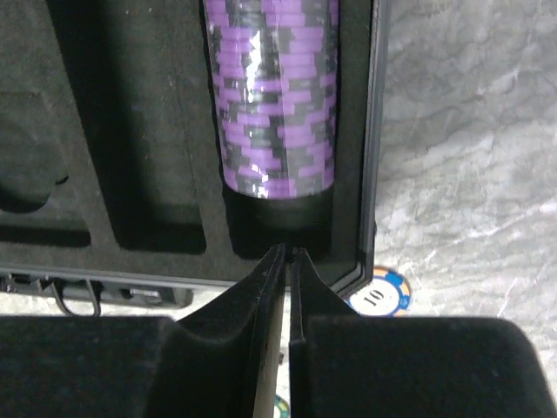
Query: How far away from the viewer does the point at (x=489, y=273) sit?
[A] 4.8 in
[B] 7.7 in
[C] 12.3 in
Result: [B] 7.7 in
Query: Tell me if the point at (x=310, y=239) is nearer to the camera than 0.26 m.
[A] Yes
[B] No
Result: [A] Yes
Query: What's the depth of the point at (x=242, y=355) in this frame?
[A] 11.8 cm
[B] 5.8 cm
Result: [B] 5.8 cm
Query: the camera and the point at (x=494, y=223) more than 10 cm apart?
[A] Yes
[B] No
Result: [A] Yes
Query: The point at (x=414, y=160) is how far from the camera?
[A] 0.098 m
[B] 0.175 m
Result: [B] 0.175 m
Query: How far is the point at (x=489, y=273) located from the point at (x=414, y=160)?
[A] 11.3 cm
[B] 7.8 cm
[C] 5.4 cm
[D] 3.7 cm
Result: [B] 7.8 cm
